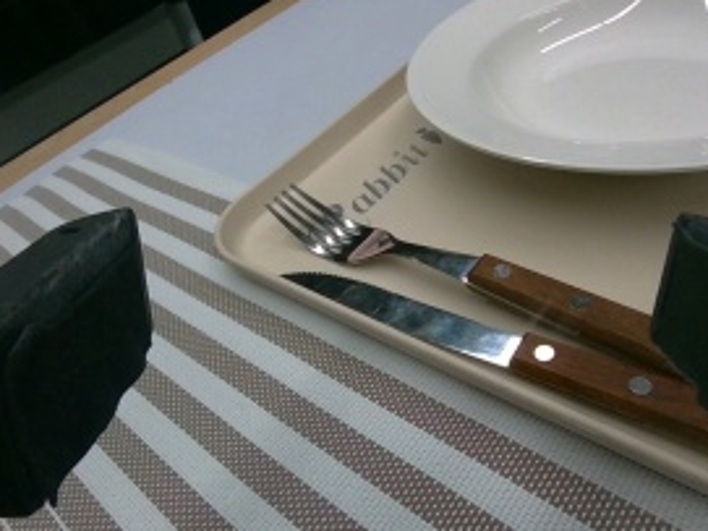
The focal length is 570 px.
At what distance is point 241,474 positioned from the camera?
0.182m

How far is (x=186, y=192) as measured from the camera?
324mm

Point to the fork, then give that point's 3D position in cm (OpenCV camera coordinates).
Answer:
(434,260), at (3.0, -0.2, 21.2)

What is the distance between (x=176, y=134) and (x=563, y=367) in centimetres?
30.8

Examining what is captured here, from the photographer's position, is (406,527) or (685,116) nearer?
(406,527)

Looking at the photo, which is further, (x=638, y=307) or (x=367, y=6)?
(x=367, y=6)

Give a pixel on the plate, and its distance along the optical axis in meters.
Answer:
[654, 64], 0.295 meters

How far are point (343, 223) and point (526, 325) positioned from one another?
0.100 m

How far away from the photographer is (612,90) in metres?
0.288

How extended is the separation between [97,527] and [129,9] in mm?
1860

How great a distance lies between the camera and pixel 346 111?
34.9 centimetres

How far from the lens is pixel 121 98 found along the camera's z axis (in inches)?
18.93

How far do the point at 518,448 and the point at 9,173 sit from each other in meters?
0.423

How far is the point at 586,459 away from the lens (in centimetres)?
15.7

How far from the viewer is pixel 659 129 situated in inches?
9.98

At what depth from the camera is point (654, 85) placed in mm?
282

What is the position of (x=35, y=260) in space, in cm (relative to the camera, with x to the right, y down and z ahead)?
(-4.3, -0.1, 7.7)

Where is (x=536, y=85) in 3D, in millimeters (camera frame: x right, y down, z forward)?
(100, -99, 307)

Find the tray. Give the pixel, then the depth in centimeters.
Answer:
[395, 187], 27.2 centimeters

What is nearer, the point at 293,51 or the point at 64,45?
the point at 293,51
